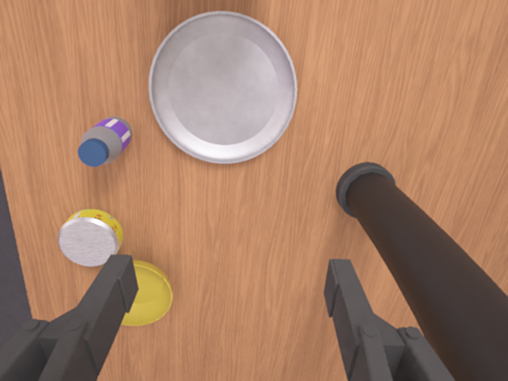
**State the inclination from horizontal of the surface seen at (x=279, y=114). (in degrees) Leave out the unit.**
23

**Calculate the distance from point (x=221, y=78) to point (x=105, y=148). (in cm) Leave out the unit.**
17.3

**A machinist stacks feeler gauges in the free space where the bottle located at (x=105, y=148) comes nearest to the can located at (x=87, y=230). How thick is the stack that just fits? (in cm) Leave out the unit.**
10.0

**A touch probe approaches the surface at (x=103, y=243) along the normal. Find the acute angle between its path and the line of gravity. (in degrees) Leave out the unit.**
0

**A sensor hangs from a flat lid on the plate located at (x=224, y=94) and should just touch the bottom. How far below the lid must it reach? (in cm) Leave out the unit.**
1.4

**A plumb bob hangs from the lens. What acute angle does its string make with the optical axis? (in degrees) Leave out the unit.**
25

